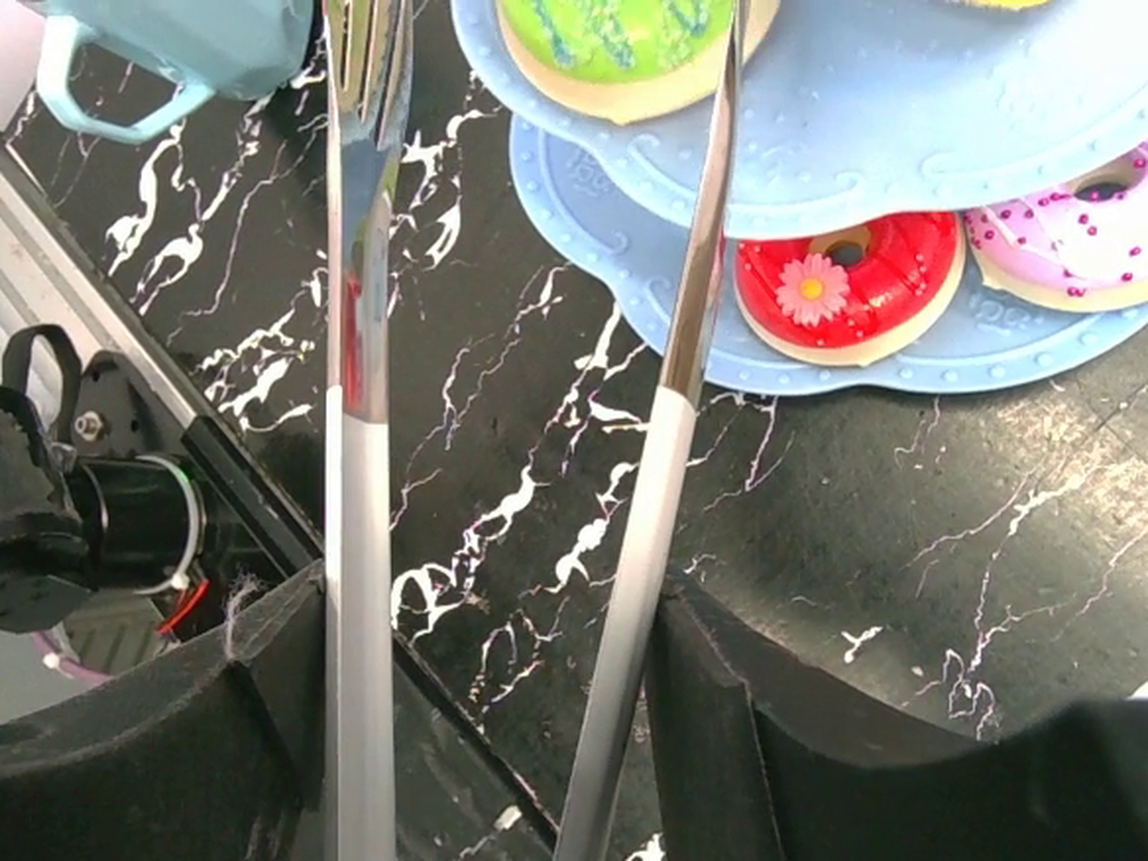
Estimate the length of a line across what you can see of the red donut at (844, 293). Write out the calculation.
Real size ≈ 6.3 cm
Edge pixels: (743, 314), (960, 275)
Size in the image = √((960 - 743)² + (314 - 275)²) = 220 px
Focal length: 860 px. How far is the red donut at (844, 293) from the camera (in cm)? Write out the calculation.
Depth = focal length · real size / size in the image = 860 · 6.3 / 220 = 24.6 cm
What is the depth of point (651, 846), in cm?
31.0
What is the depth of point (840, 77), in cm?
18.4
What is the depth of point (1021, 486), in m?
0.264
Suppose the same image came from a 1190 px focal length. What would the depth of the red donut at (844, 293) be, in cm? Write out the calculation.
Depth = focal length · real size / size in the image = 1190 · 6.3 / 220 = 34.1 cm
